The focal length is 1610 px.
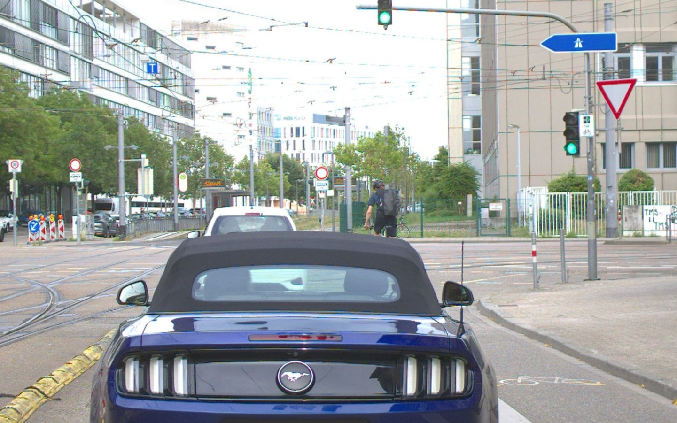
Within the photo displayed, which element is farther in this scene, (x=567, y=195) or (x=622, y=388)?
(x=567, y=195)

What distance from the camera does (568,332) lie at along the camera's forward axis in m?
19.0

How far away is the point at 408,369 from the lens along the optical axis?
663 cm

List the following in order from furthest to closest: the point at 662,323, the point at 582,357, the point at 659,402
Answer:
the point at 662,323, the point at 582,357, the point at 659,402

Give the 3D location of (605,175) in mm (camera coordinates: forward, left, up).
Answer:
(74377, -12332, 1658)

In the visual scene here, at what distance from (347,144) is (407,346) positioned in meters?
71.2

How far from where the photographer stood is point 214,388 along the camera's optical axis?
21.9 feet

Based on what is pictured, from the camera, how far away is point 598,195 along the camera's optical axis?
7375 centimetres

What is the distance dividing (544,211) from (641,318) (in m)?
50.8

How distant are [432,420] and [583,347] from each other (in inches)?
424

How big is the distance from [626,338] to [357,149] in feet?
198

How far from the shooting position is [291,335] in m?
6.88

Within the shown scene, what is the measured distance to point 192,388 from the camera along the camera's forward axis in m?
6.70

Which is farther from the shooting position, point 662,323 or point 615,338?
point 662,323

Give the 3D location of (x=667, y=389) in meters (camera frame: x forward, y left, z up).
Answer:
(13.52, -2.77, -1.49)

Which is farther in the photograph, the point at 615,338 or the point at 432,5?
the point at 432,5

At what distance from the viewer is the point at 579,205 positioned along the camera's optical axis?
243 feet

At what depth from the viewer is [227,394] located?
6664 mm

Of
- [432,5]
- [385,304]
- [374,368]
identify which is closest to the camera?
[374,368]

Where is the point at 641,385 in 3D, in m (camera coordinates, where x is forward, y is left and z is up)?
(14.17, -2.67, -1.53)

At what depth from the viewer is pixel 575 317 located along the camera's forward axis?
21.3m

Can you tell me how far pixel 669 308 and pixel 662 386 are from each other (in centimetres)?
812

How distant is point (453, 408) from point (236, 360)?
0.93 m
